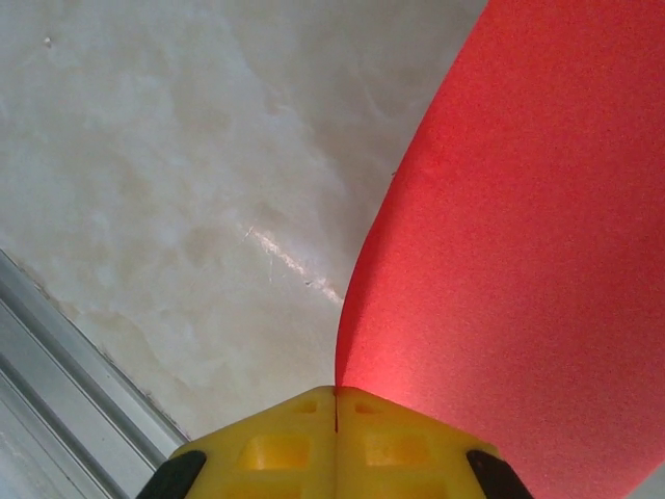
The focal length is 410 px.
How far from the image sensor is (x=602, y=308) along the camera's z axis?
3.96 inches

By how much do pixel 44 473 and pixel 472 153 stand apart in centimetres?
22.2

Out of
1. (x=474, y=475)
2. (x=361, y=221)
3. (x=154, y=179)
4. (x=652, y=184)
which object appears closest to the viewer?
(x=474, y=475)

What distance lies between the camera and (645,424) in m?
0.10

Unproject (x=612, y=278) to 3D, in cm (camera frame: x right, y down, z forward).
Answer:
(6.9, 0.6, 9.9)

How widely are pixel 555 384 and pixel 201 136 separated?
13.0cm

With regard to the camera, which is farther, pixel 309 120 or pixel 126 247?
pixel 126 247

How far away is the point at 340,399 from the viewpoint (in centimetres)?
8.2

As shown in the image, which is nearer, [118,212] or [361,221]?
[361,221]

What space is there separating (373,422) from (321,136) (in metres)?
0.08

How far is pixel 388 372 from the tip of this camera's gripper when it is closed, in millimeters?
32

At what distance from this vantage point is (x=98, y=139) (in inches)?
6.03

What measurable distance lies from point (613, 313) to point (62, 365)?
0.20 meters

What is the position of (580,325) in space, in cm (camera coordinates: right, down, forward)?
(6.3, 1.8, 10.3)

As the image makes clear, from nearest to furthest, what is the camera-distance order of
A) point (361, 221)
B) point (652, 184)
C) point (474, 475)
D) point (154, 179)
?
point (474, 475)
point (652, 184)
point (361, 221)
point (154, 179)

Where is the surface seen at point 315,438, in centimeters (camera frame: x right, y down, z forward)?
(-0.3, 3.1, 6.8)

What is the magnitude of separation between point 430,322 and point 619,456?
0.188 feet

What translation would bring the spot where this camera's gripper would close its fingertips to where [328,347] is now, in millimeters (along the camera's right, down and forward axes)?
(-2, -6, 36)

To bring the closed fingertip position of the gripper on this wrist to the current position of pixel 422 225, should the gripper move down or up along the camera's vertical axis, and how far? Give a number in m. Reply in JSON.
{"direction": "up", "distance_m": 0.043}

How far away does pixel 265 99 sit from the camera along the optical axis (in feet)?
0.42

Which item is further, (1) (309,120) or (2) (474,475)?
(1) (309,120)

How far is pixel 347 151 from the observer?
121 millimetres

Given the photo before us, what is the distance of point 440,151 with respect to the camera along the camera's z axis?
0.359ft

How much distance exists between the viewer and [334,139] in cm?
12.2

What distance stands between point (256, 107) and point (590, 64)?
0.09 m

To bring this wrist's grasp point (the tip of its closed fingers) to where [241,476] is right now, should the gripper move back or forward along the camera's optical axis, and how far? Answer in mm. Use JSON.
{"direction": "back", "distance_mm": 35}

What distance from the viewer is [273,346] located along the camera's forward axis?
0.14 meters
